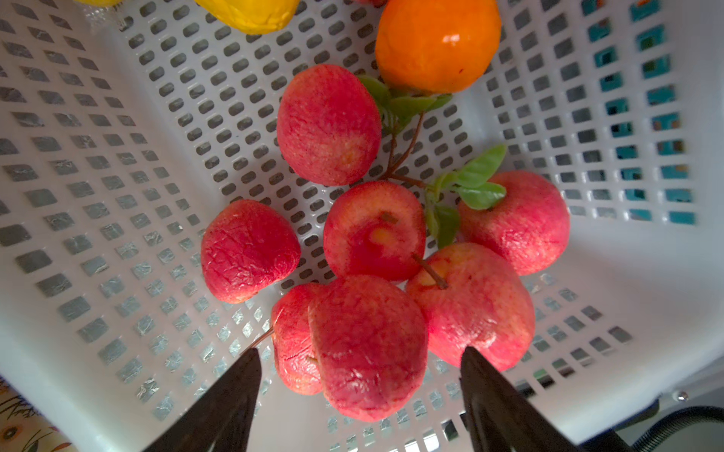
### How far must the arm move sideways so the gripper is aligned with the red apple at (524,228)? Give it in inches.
3.5 inches to the right

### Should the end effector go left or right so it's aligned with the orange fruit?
Right

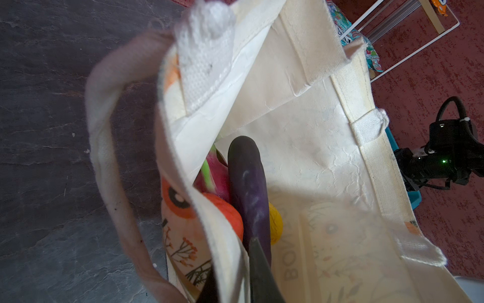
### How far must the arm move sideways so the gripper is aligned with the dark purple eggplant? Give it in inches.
0.5 inches to the right

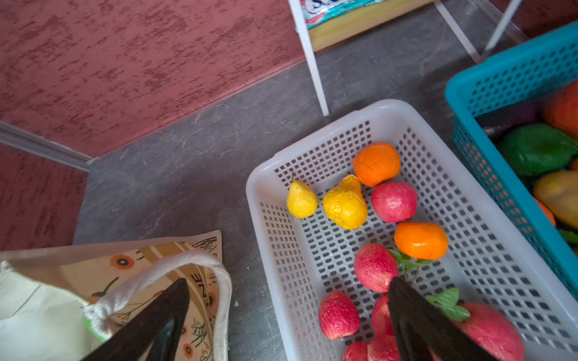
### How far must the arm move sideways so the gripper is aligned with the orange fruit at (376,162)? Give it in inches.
5.4 inches to the right

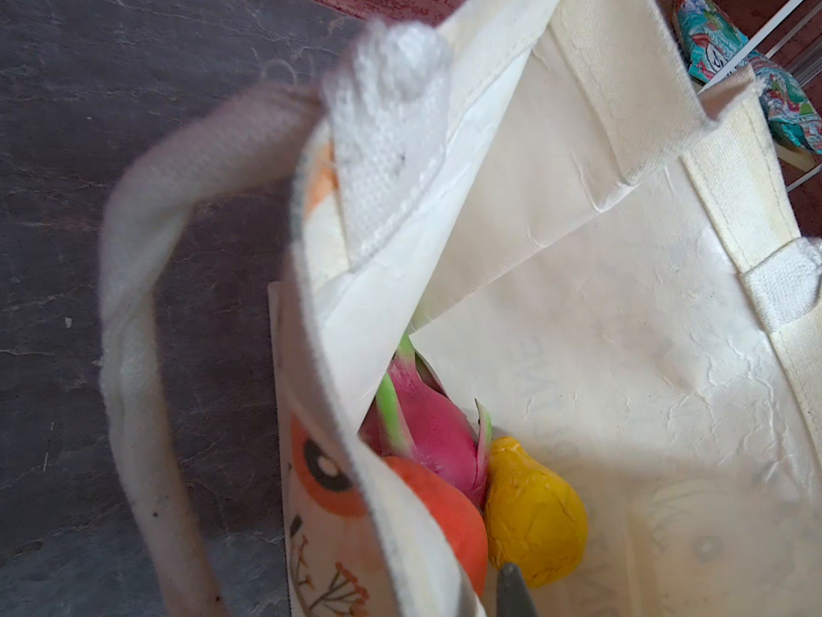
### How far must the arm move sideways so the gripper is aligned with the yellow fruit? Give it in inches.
1.4 inches to the right

